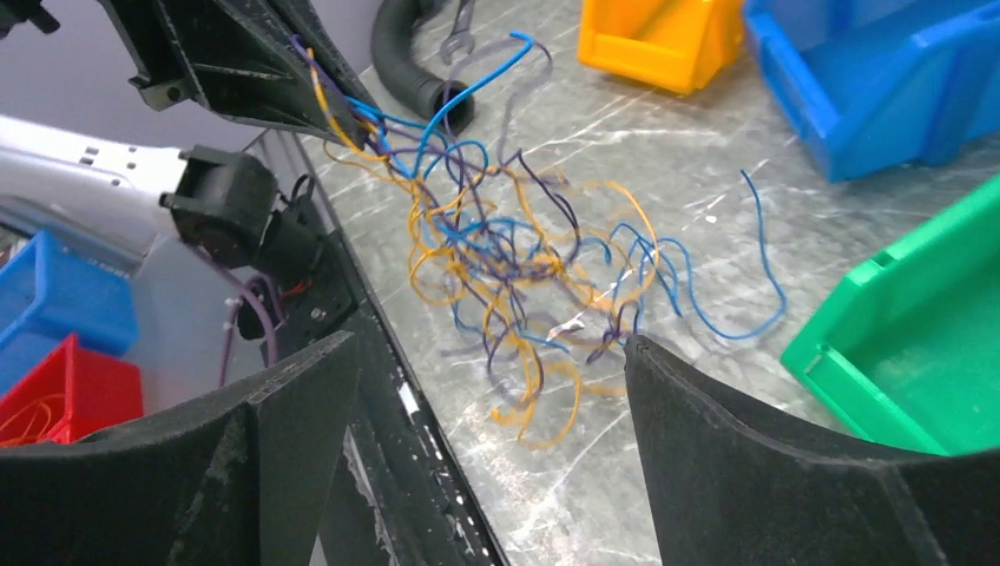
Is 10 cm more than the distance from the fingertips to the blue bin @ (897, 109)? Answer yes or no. No.
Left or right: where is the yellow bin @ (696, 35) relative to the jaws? Right.
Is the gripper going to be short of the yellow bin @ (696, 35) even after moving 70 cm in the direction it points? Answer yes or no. No.
